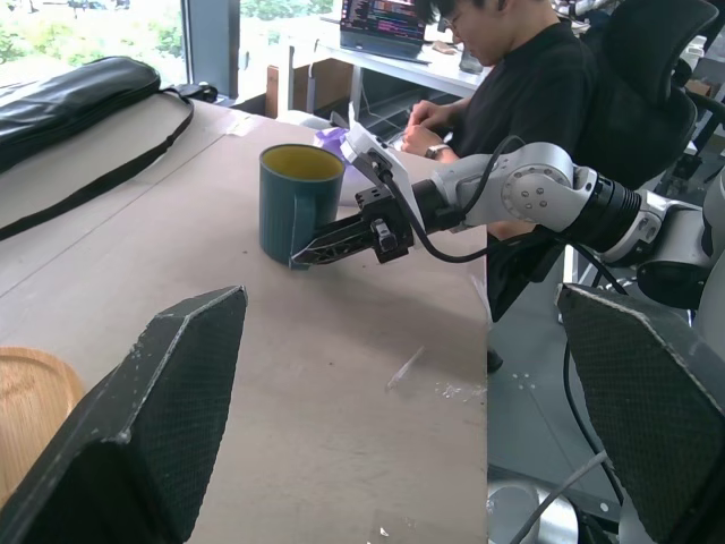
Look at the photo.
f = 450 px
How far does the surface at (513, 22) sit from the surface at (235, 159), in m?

Around 0.584 m.

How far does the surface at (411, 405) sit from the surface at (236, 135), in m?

Around 0.472 m.

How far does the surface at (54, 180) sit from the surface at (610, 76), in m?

Around 0.890 m.

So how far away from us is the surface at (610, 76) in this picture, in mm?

Around 818 mm.

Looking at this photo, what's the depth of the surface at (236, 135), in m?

Around 0.629 m.

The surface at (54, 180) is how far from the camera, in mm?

Around 453 mm.

